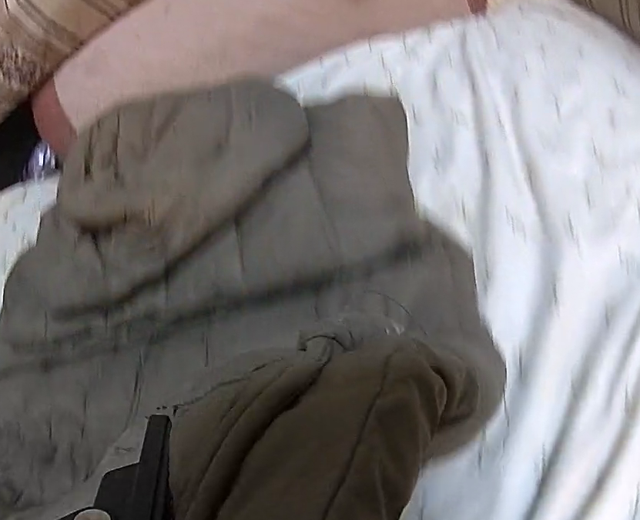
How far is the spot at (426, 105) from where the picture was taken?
~460 mm

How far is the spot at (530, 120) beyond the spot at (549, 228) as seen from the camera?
~76 mm

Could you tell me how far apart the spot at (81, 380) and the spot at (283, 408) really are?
~351 mm

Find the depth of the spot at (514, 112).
~407 mm

